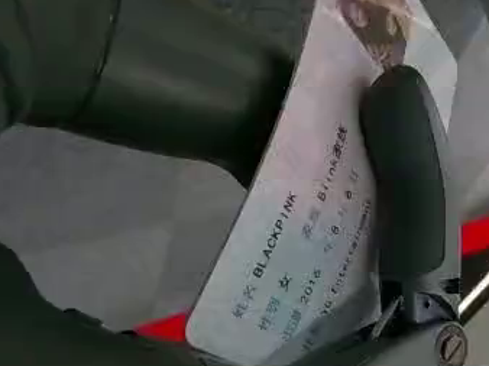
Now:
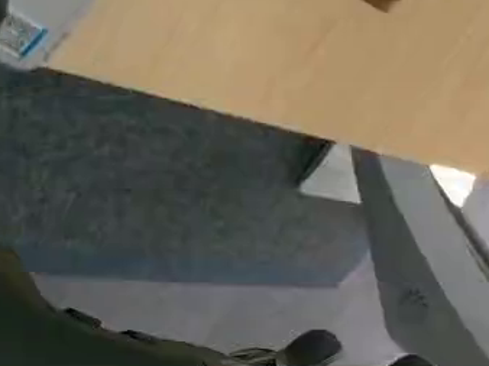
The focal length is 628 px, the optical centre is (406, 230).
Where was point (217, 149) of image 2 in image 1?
out of view
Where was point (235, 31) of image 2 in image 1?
out of view
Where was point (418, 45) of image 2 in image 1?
out of view
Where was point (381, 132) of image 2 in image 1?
out of view
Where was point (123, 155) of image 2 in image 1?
out of view
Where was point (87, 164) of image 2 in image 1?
out of view
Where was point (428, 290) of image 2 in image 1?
out of view
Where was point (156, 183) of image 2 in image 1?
out of view
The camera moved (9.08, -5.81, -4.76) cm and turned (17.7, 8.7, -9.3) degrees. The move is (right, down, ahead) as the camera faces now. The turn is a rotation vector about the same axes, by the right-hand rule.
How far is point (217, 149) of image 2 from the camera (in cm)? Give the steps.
Match in image 1: out of view, so can't triangulate
Depth ≈ 153.4 cm
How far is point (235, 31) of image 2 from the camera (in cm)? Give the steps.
Match in image 1: out of view, so can't triangulate
Depth ≈ 41.8 cm
